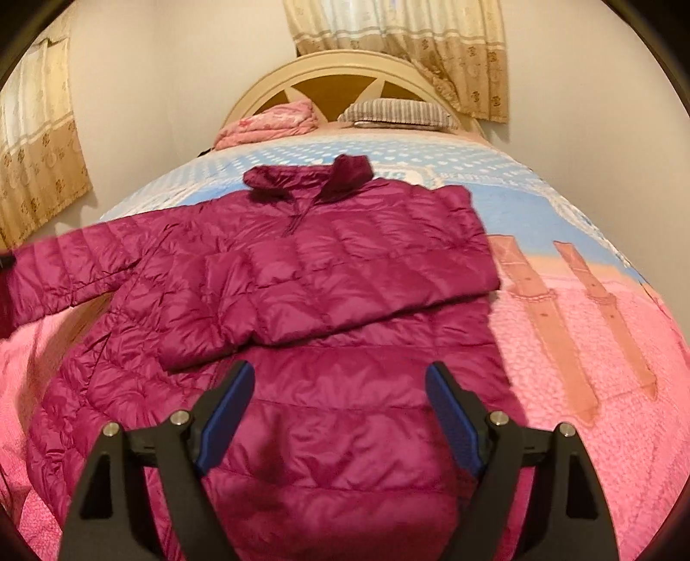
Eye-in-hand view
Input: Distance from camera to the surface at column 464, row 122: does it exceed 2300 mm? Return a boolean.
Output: False
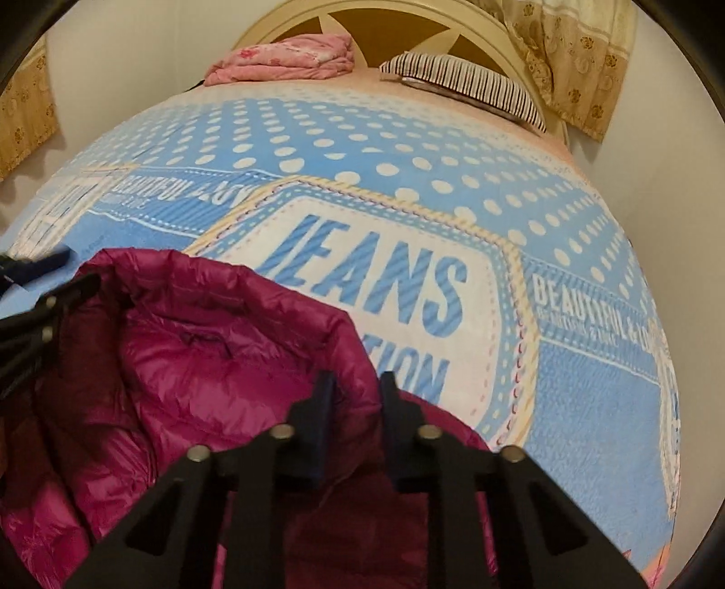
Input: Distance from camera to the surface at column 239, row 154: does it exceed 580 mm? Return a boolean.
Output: False
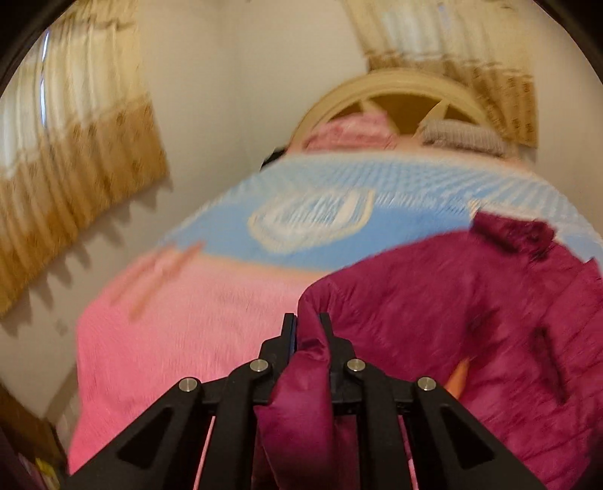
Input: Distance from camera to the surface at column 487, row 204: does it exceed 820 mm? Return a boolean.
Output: False
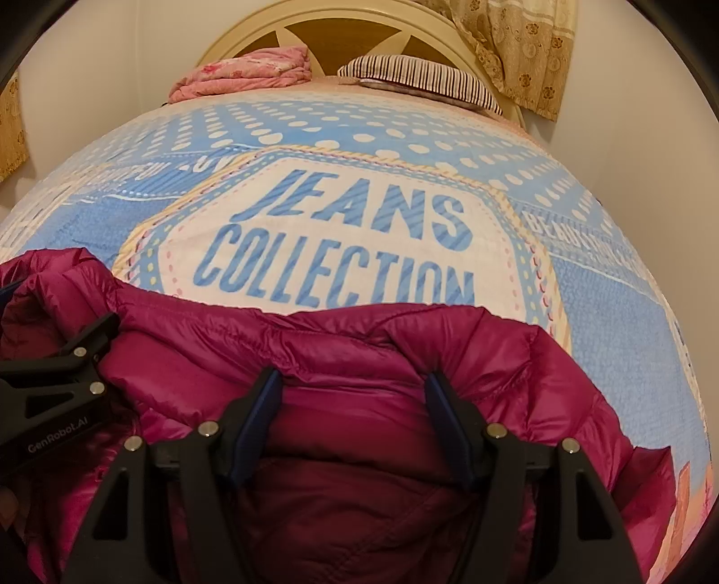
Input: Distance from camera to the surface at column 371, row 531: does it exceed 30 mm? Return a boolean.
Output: True
